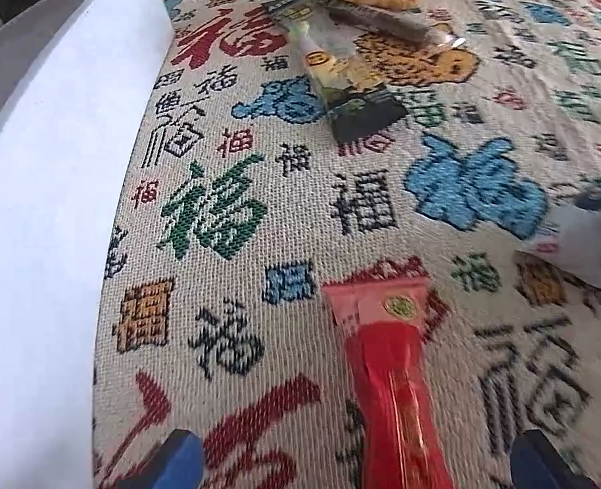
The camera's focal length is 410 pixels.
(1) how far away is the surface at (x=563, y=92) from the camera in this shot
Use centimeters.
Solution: roughly 22.8 cm
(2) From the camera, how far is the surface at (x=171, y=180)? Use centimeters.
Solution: roughly 23.3 cm
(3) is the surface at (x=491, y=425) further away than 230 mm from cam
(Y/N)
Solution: N
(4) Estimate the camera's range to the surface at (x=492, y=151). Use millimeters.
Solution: roughly 205 mm
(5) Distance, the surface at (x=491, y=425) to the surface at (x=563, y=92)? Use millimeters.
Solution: roughly 232 mm
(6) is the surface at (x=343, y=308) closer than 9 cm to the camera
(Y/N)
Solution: N
